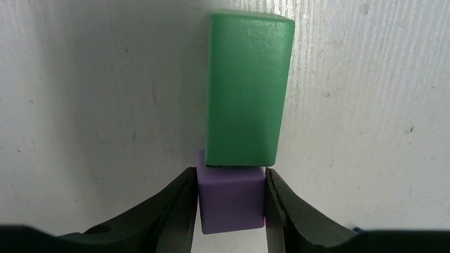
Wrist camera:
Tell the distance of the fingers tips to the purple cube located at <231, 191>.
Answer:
Around 0.9 inches.
